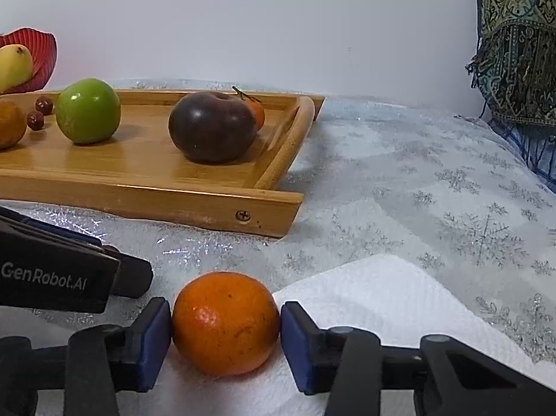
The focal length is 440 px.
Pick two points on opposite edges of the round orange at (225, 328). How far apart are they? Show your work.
Real size: about 3.5 cm
Opposite edges: (225, 272), (225, 376)
Size in the image = 376 - 272 = 104 px
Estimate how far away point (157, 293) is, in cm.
20.5
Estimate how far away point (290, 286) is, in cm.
20.1
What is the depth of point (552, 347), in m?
0.158
